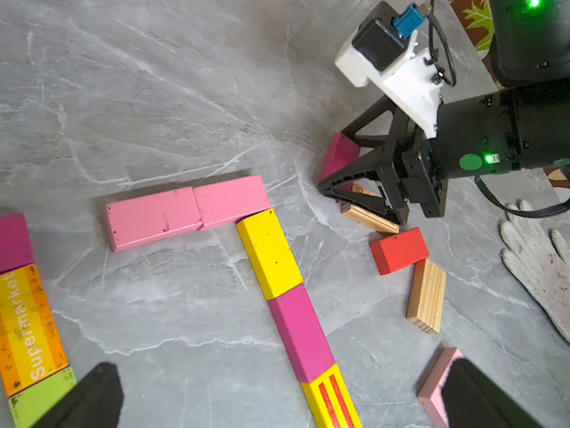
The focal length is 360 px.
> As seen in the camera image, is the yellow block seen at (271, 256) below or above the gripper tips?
above
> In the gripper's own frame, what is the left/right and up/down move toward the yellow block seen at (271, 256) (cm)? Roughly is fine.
1 to the left, then 9 down
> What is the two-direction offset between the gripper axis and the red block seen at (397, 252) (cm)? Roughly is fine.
11 to the right, then 13 down
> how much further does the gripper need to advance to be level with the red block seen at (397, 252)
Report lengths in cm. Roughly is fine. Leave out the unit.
22
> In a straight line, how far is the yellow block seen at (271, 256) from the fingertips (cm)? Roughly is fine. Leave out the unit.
19
